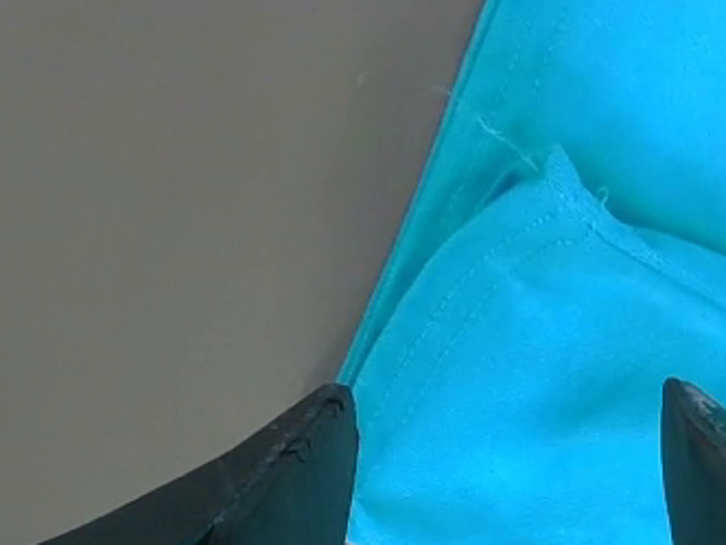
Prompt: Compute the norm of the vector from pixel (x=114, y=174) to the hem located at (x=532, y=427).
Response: 12.8 cm

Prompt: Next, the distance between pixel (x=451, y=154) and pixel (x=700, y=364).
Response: 8.4 cm

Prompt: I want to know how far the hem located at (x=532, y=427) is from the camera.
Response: 22.0 cm

